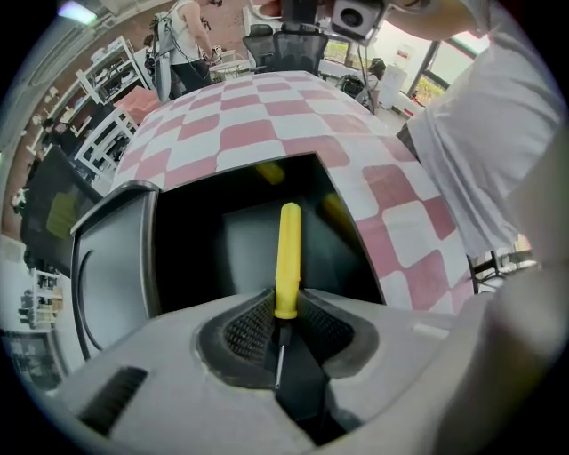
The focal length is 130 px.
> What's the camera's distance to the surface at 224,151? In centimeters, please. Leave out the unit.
17.6
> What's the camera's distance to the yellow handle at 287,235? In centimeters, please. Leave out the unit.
11.0
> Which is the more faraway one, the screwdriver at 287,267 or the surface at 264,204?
surface at 264,204
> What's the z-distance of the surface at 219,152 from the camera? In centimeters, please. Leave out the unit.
17.6
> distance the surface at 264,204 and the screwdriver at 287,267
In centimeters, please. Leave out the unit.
6.8
